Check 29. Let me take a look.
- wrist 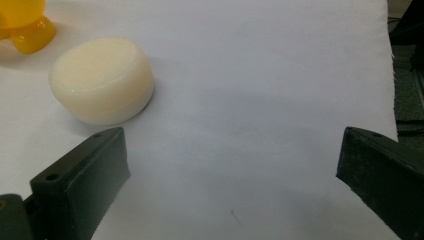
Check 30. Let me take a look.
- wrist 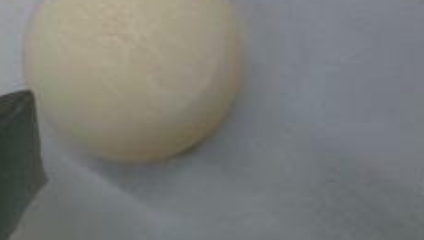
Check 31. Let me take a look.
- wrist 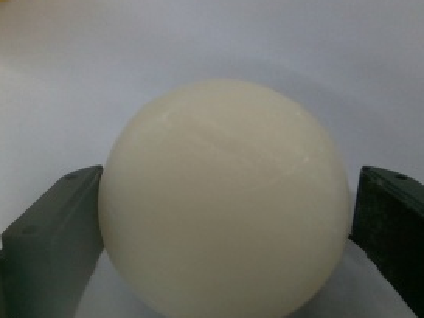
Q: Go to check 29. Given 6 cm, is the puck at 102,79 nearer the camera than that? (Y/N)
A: N
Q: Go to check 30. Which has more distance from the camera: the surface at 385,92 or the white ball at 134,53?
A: the surface at 385,92
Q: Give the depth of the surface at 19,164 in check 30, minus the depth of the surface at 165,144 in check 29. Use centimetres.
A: -6.4 cm
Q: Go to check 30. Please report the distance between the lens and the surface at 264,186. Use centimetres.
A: 13.8 cm
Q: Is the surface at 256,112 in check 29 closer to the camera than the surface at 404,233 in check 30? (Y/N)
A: N
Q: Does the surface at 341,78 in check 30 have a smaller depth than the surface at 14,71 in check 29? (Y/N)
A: Y
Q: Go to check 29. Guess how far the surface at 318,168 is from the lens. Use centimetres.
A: 13.3 cm
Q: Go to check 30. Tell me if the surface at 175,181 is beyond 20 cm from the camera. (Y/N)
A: N
